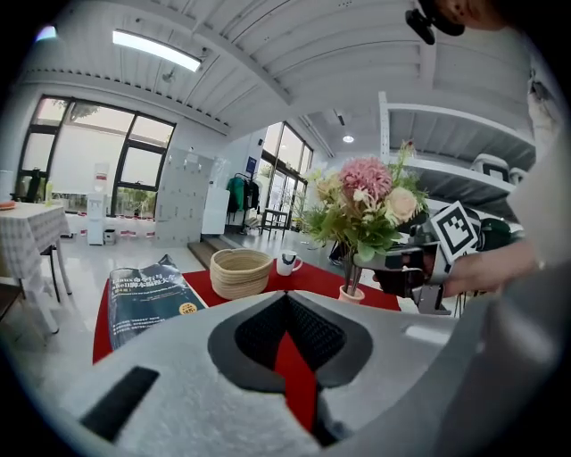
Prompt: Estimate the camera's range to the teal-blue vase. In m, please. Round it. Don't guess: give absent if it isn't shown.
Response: absent

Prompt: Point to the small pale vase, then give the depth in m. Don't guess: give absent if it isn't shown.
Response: (350, 294), 0.2 m

